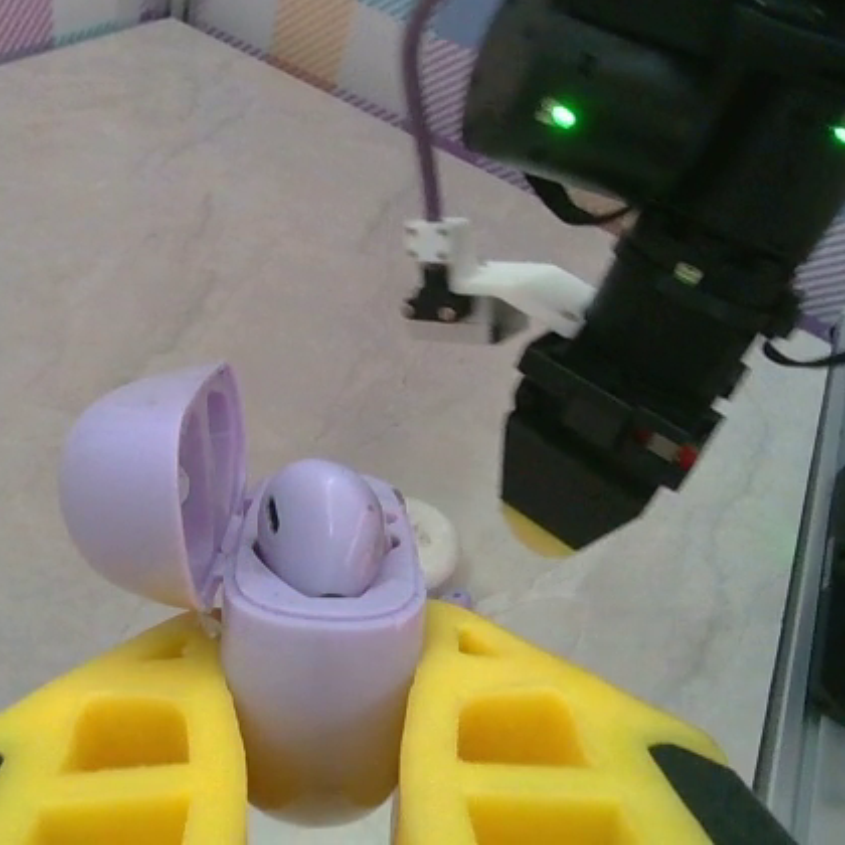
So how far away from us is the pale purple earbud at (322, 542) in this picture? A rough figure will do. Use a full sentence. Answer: The distance between the lens and the pale purple earbud at (322, 542) is 7 cm.
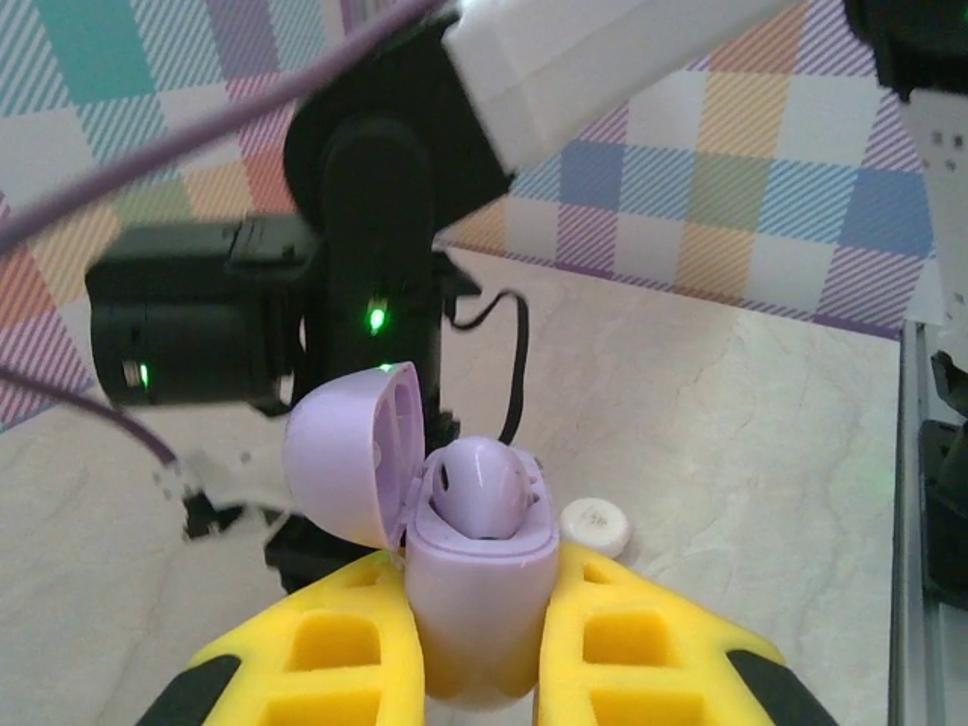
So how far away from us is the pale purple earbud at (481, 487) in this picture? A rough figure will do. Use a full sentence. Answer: The distance between the lens and the pale purple earbud at (481, 487) is 7 cm.
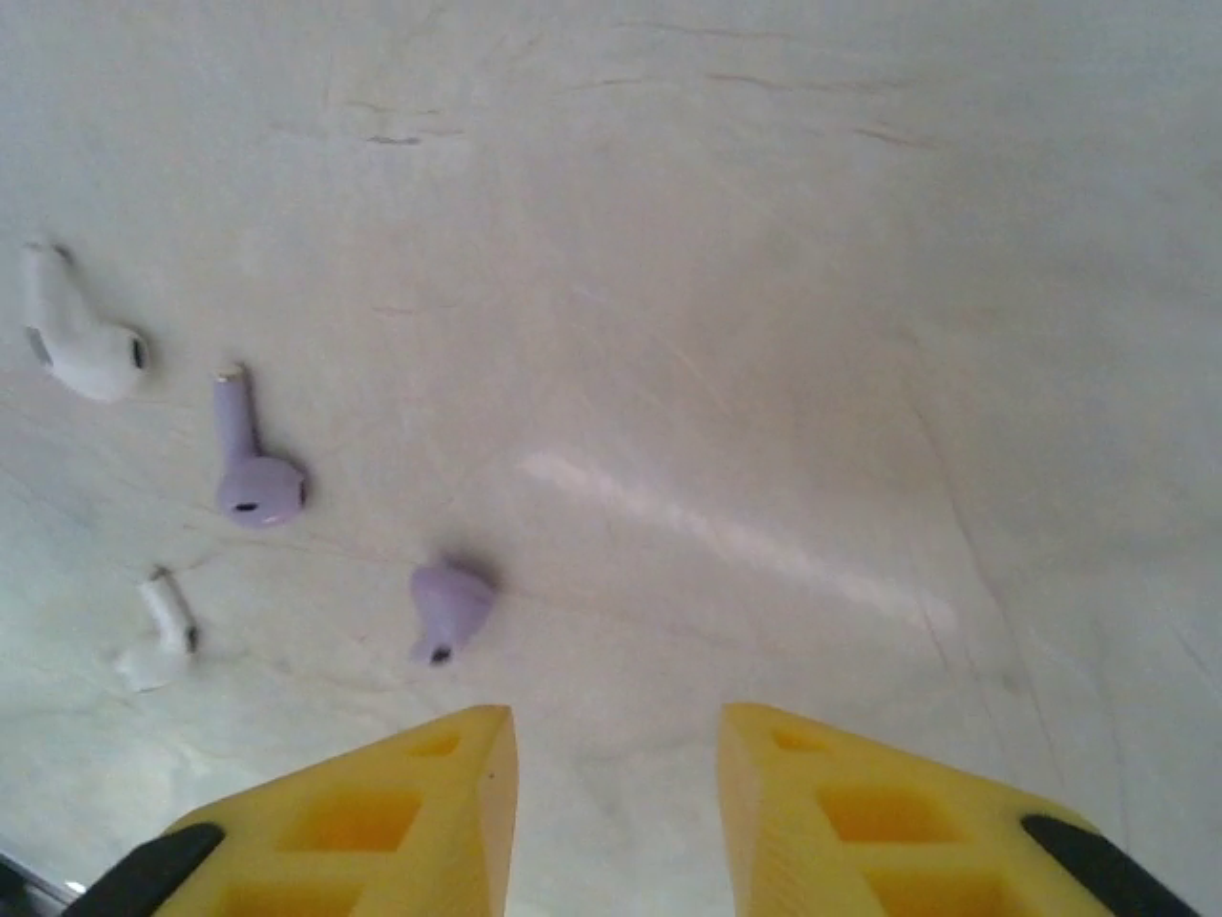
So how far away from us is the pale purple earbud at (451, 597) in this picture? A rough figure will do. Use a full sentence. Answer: The distance between the lens and the pale purple earbud at (451, 597) is 14 cm.
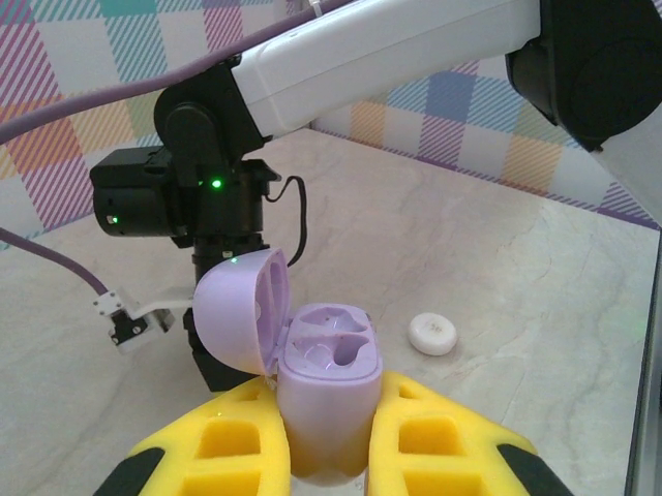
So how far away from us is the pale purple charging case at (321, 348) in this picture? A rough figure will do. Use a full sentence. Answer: The distance between the lens and the pale purple charging case at (321, 348) is 9 cm.
